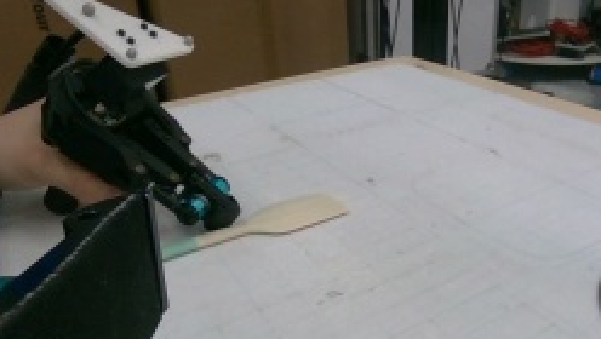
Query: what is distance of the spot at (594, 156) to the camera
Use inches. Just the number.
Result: 16.6
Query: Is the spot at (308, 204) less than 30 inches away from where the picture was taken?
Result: yes
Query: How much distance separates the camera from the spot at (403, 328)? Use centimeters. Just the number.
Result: 25.8
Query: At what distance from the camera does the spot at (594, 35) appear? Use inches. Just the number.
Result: 110.0
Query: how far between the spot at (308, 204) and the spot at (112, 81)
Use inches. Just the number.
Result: 6.1
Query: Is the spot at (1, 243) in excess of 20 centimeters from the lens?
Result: yes
